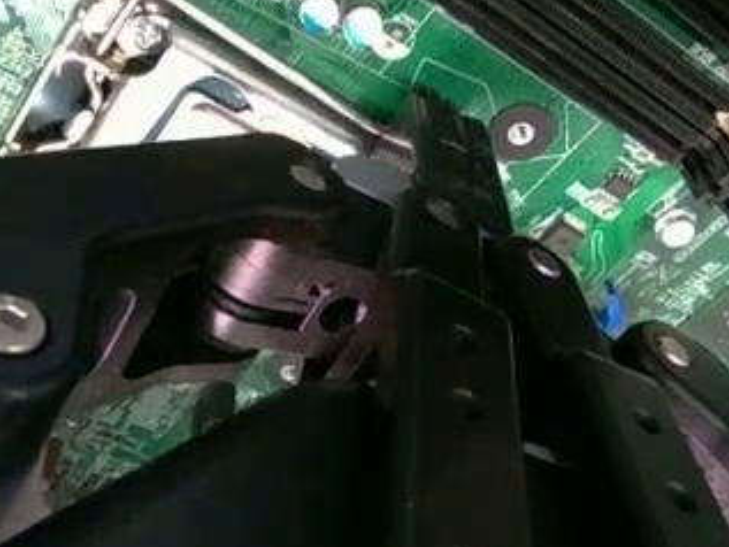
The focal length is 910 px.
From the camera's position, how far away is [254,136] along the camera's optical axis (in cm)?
11.6

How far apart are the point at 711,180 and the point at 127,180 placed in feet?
0.336

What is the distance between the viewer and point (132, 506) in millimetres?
68

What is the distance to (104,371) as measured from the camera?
100 mm

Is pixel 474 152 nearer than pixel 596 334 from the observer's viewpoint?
No

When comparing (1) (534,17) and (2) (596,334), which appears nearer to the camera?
(2) (596,334)

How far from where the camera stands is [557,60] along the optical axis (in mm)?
148

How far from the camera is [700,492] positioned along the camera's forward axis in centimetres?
8.7

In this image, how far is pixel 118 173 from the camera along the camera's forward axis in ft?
0.313

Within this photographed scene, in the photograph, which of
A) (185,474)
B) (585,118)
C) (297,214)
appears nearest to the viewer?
(185,474)

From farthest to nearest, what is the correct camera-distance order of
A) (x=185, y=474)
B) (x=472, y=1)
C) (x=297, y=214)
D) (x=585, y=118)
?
(x=585, y=118) → (x=472, y=1) → (x=297, y=214) → (x=185, y=474)

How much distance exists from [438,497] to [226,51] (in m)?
0.096

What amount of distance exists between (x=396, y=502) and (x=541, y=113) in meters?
0.104

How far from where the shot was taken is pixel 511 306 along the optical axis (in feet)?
0.379

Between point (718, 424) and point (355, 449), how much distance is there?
0.167ft

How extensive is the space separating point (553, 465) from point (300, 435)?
29mm

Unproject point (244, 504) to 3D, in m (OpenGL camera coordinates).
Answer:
(-0.009, -0.018, -0.072)

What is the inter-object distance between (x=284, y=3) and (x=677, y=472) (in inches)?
3.70

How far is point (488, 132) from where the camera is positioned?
162 millimetres

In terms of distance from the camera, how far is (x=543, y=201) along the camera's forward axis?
0.567 ft

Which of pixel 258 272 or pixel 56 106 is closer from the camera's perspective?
pixel 258 272

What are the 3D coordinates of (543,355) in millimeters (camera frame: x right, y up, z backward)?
(21, -9, -106)

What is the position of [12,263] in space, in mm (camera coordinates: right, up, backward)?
(-30, 1, -77)
